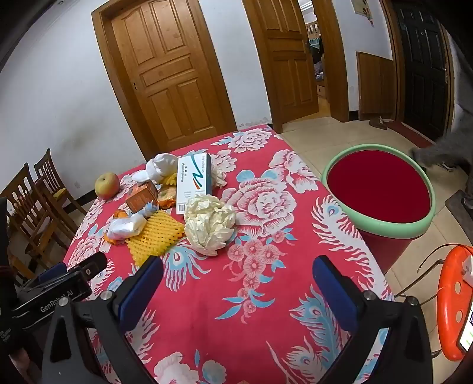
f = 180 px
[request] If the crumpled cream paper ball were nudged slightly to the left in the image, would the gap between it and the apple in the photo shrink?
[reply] yes
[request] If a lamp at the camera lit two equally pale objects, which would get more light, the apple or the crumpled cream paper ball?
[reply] the crumpled cream paper ball
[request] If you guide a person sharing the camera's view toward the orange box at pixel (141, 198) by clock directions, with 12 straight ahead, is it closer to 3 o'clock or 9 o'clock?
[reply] 9 o'clock
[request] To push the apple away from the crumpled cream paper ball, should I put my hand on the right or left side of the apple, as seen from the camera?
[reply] right
